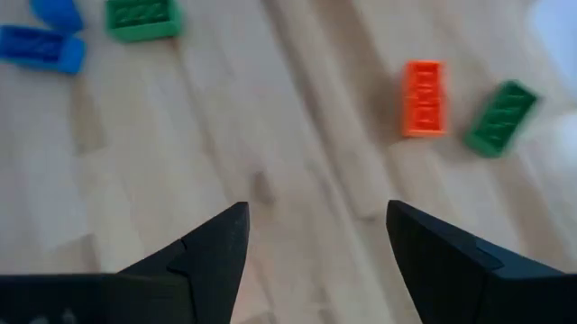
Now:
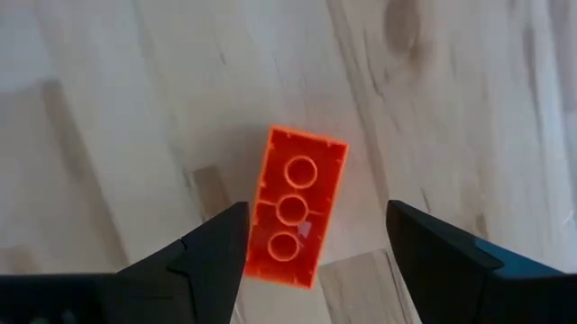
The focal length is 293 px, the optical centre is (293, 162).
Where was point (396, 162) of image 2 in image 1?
[266, 259]
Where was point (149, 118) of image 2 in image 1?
[134, 249]
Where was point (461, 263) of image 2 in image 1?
on the gripper
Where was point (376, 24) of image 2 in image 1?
[245, 189]
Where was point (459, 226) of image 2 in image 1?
[310, 293]
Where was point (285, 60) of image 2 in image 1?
[202, 212]
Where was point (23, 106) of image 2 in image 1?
[72, 250]
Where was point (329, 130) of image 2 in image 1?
hidden
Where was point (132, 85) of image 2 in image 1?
[127, 233]
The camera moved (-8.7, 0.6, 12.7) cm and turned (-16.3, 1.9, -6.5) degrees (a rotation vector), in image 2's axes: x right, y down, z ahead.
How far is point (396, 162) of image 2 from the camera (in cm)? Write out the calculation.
Match in image 1: (266, 259)
Lens distortion: small
Without the rotation = (266, 259) rotated by (16.3, -1.9, 6.5) degrees = (252, 169)
Parallax in x = 252 - 396 = -144 px
Pixels from centre = 252 - 293 = -41 px
Depth = (focal length × move right - pixels from centre × move ahead) / parallax = (293 × (-8.7) - (-41) × 12.7) / (-144) = (-2549.1 - (-520.7)) / (-144) = -2028.4 / (-144) = 14.1 cm
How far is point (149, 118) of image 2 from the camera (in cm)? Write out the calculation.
Match in image 1: (134, 249)
Lens distortion: small
Without the rotation = (134, 249) rotated by (16.3, -1.9, 6.5) degrees = (123, 146)
Parallax in y = 146 - 118 = 28 px
Pixels from centre = 146 - 162 = -16 px
Depth = (focal length × move down - pixels from centre × move ahead) / parallax = (293 × 0.6 - (-16) × 12.7) / 28 = (175.8 - (-203.2)) / 28 = 379 / 28 = 13.5 cm
